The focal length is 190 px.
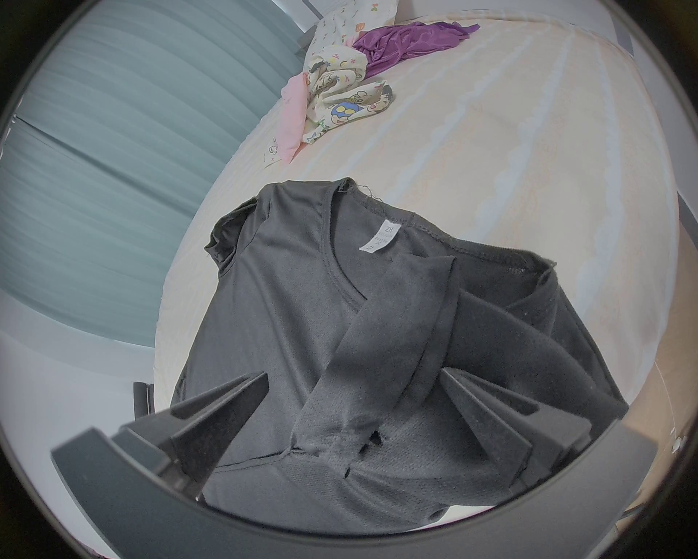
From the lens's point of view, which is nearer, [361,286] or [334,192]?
[361,286]

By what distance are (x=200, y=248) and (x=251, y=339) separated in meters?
0.490

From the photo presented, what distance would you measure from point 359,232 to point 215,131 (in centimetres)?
155.1

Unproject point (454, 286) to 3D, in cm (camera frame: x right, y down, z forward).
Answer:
(6.0, 0.4, 9.7)

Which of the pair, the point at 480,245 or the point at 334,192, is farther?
the point at 334,192

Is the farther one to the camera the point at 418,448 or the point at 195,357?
the point at 195,357

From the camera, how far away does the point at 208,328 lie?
0.266 meters

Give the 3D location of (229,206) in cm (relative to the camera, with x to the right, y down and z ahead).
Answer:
(-31.0, -19.0, 42.1)

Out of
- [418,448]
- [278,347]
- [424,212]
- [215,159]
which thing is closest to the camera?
[418,448]

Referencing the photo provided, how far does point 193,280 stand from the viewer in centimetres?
43.1

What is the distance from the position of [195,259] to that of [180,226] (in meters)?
1.128

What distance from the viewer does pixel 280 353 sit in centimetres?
15.7

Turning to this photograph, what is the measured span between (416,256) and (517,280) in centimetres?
5.9

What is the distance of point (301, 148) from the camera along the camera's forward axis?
0.916 feet

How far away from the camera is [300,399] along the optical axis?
5.17 inches

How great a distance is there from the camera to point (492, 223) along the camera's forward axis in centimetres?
9.9

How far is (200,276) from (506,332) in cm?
54.4

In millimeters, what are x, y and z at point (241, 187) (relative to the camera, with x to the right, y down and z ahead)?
(-275, -235, 414)

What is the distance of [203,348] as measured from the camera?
26.3 cm

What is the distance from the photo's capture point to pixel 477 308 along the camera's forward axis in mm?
88

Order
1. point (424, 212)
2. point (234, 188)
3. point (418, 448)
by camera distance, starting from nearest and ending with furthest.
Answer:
point (418, 448) < point (424, 212) < point (234, 188)

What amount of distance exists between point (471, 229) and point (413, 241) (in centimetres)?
3.9

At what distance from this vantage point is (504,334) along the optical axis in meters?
0.077
